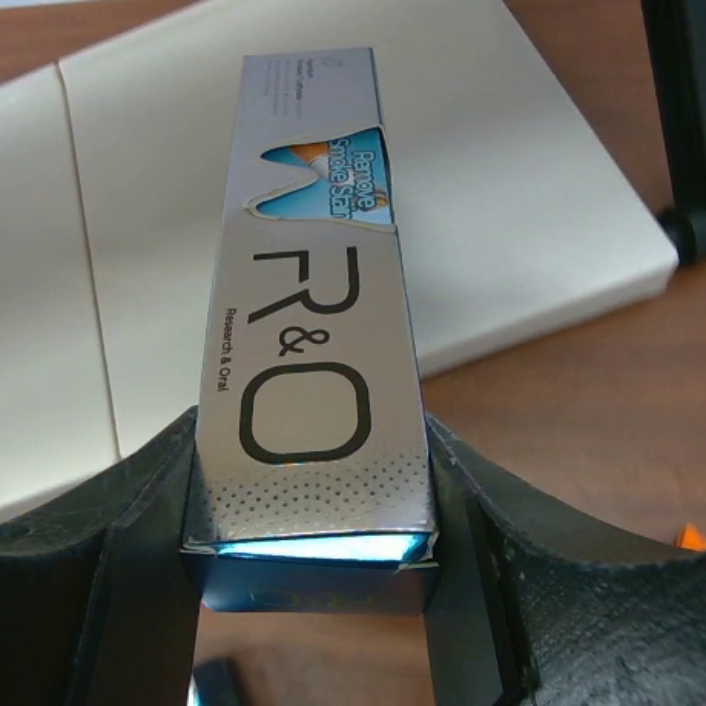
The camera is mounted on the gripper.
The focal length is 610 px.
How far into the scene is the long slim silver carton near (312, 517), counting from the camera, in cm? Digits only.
10.6
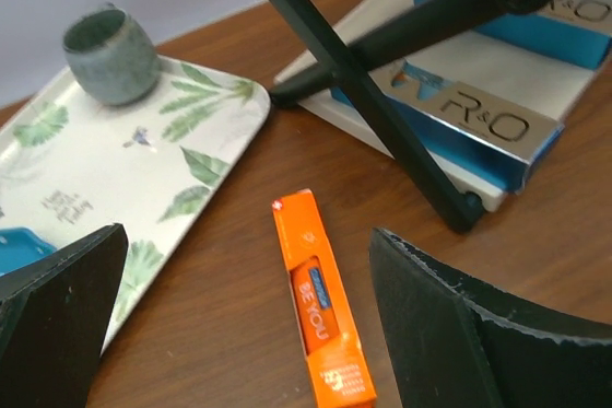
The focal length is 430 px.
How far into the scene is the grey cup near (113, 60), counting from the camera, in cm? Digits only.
45.0
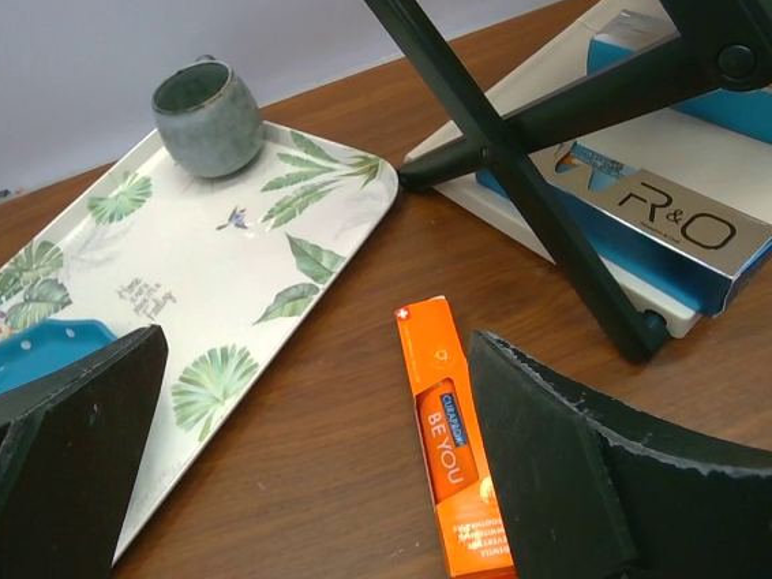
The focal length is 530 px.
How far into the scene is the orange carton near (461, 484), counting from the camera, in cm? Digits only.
28.8
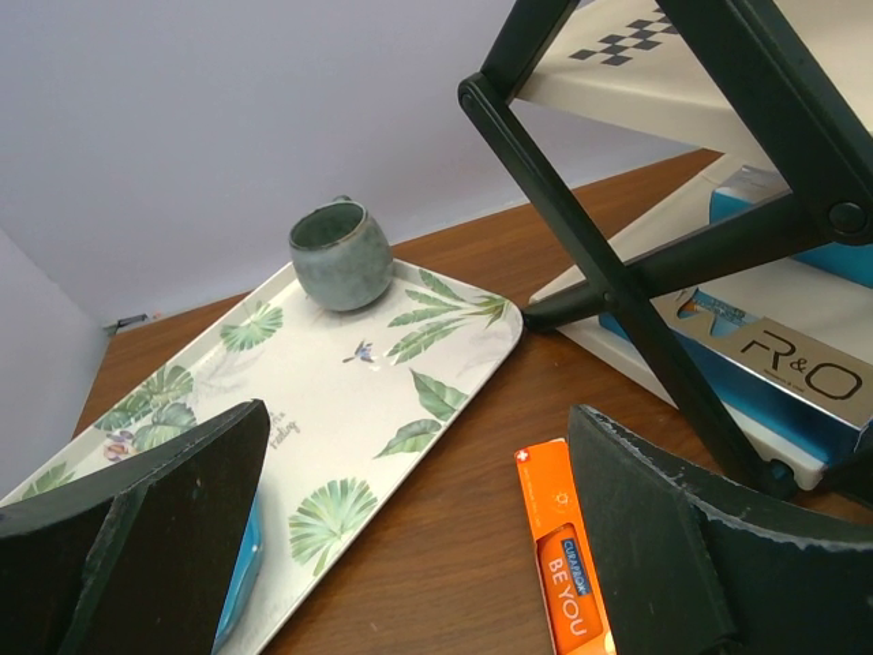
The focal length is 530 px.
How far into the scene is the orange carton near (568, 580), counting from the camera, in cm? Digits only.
29.8
